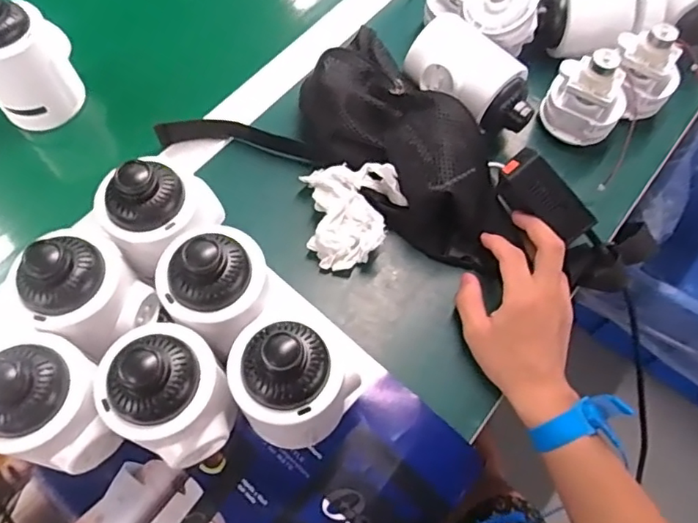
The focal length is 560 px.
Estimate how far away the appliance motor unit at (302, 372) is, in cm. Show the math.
Endpoints: (247, 326), (329, 435)
Real span ≈ 9.3 cm
Apparent span = √((329 - 247)² + (435 - 326)²) = 136 px
Distance = focal length × real span / apparent span = 560 × 9.3 / 136 = 38.3 cm
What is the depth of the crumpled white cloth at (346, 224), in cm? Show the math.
Endpoints: (343, 164), (343, 271)
Real span ≈ 9.4 cm
Apparent span = 271 - 164 = 107 px
Distance = focal length × real span / apparent span = 560 × 9.4 / 107 = 49.2 cm
